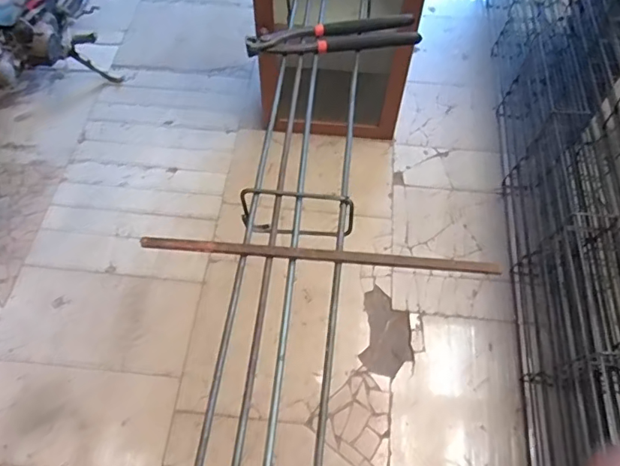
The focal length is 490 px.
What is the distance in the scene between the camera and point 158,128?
204.2 cm

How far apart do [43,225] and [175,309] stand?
645 millimetres

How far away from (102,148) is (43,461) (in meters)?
1.141

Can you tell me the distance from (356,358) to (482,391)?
0.384m

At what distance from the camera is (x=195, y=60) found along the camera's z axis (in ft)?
7.396

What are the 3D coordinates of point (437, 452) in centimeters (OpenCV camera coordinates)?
(35.3, 60.9, 137.1)

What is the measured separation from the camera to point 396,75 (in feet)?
5.731

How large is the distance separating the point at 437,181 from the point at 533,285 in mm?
534

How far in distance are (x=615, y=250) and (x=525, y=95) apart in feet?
2.338

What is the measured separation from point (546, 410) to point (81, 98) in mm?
2077

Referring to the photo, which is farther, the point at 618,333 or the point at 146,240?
the point at 618,333

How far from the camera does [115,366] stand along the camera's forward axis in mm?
1468

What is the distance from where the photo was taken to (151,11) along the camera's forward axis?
95.73 inches

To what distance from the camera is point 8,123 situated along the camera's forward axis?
6.791 ft

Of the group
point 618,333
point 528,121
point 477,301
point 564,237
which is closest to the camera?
point 618,333

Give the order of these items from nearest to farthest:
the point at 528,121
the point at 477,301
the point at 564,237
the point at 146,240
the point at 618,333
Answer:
the point at 146,240 → the point at 618,333 → the point at 564,237 → the point at 477,301 → the point at 528,121

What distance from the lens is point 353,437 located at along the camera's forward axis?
137.0 cm

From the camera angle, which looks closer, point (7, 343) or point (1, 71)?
point (7, 343)

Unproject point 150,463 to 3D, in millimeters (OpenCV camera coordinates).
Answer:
(-436, 629, 1355)

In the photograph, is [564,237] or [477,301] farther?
[477,301]

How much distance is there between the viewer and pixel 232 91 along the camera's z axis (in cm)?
210.8

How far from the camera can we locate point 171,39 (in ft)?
7.737

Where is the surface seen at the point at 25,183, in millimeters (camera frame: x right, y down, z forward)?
(-1064, -184, 1847)
